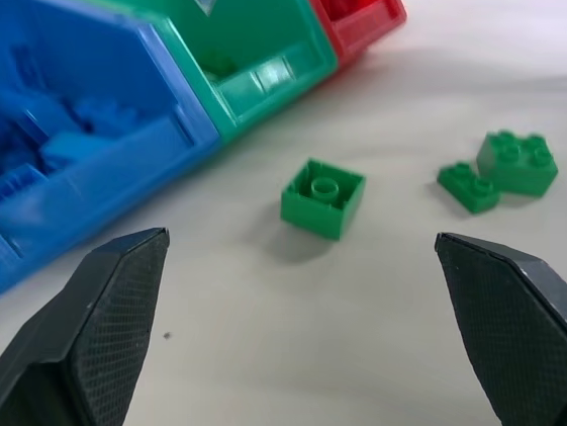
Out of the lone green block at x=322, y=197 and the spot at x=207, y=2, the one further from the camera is the spot at x=207, y=2.
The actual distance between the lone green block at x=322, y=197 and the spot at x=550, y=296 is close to 12 cm.
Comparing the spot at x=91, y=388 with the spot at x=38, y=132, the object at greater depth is the spot at x=38, y=132.
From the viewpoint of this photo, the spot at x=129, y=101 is 21 cm away.
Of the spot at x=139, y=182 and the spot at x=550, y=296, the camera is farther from the spot at x=139, y=182.
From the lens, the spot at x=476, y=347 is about 8 cm away.
